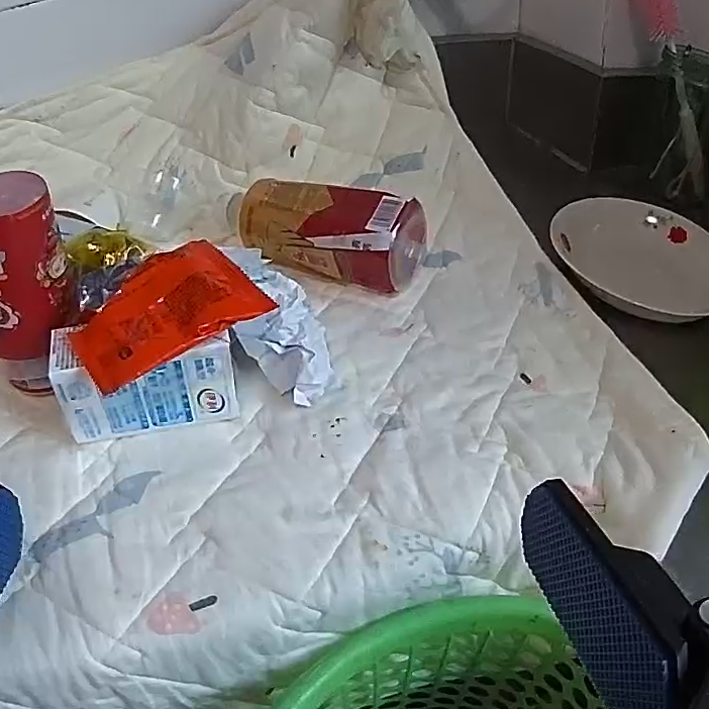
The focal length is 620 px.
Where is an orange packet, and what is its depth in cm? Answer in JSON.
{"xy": [181, 297], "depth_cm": 35.7}
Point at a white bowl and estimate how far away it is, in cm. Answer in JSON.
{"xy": [647, 261], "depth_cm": 48.9}
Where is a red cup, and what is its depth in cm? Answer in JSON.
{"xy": [7, 215], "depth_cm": 32.8}
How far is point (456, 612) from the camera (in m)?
0.308
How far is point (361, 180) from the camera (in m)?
0.575
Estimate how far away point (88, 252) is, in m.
0.388
